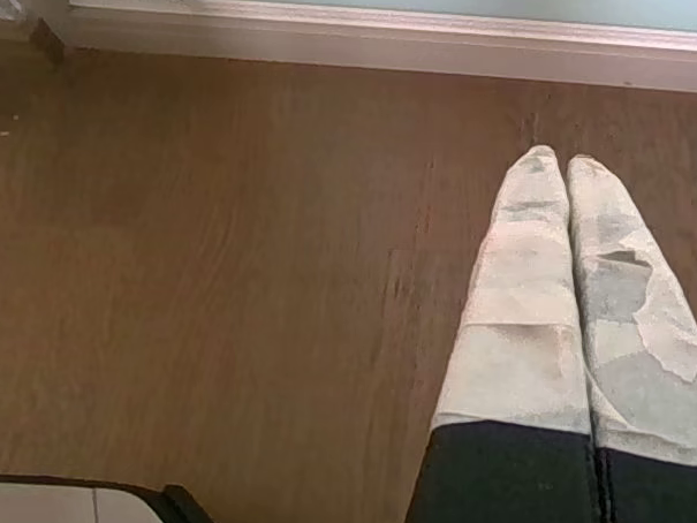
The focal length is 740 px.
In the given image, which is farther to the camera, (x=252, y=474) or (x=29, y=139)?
(x=29, y=139)

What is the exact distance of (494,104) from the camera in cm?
81.7

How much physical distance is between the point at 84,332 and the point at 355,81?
387mm

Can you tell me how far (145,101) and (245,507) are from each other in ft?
1.505

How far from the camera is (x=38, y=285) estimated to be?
2.707 ft

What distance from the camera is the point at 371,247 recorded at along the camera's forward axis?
30.83 inches

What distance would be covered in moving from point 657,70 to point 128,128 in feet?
1.947

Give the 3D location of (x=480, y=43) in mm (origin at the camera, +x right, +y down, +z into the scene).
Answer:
(144, -239, 783)

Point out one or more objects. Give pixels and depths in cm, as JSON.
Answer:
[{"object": "floor", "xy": [97, 283], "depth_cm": 81.5}]

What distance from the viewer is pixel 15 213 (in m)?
0.857

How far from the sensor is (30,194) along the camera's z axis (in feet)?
2.831

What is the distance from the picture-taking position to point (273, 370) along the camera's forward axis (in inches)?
29.74

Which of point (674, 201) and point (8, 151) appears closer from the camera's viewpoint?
point (674, 201)

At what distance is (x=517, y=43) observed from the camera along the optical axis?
2.530 feet

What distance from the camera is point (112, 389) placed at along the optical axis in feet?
2.542

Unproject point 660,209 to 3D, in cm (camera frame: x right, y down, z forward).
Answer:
(33.5, -5.6, 74.8)

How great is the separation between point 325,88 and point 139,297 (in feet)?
0.985
